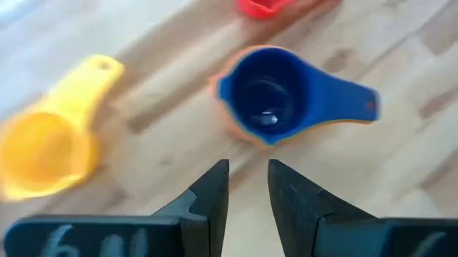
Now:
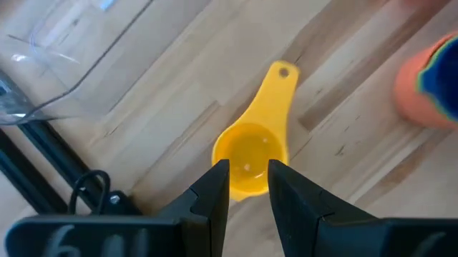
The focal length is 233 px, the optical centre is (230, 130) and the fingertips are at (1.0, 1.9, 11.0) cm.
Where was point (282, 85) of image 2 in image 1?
[96, 77]
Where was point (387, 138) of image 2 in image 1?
[216, 151]
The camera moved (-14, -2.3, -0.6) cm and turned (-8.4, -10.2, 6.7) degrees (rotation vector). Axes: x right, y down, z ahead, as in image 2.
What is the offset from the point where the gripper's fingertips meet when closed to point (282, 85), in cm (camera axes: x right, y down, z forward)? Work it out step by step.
Same point in image 1: (96, 77)
Lens distortion: small
Without the rotation = (96, 77) rotated by (8.4, 10.2, -6.7) degrees = (136, 59)
Shift in x = 136 − 282 = -146 px
Pixels from centre = 136 − 230 = -94 px
Depth = (focal length × move right − pixels from centre × move ahead) ÷ shift = (233 × (-14) − (-94) × (-0.6)) ÷ (-146) = (-3262 − 56.4) ÷ (-146) = -3318.4 ÷ (-146) = 22.7 cm
Right of the camera = (x − centre x) × depth ÷ focal length = (282 − 230) × 22.7 ÷ 233 = 5.1 cm
Down from the camera = (y − centre y) × depth ÷ focal length = (85 − 130) × 22.7 ÷ 233 = -4.4 cm
Offset = (right, down, depth) − fingertips = (5.1, -4.4, 22.7) − (1.0, 1.9, 11.0) = (4.1, -6.3, 11.7) cm
Between the fingers? no
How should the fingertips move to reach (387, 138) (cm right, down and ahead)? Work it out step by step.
Same point in image 1: (216, 151)
Lens distortion: small
Without the rotation = (216, 151) rotated by (8.4, 10.2, -6.7) degrees = (258, 116)
Shift in x = 258 − 387 = -129 px
Pixels from centre = 258 − 230 = 28 px
Depth = (focal length × move right − pixels from centre × move ahead) ÷ shift = (233 × (-14) − 28 × (-0.6)) ÷ (-129) = (-3262 − (-16.8)) ÷ (-129) = -3245.2 ÷ (-129) = 25.2 cm
Right of the camera ≈ 17.3 cm
Down from the camera ≈ 0.9 cm
Offset = (right, down, depth) − fingertips = (17.3, 0.9, 25.2) − (1.0, 1.9, 11.0) = (16.3, -1.0, 14.2) cm
Between the fingers? no
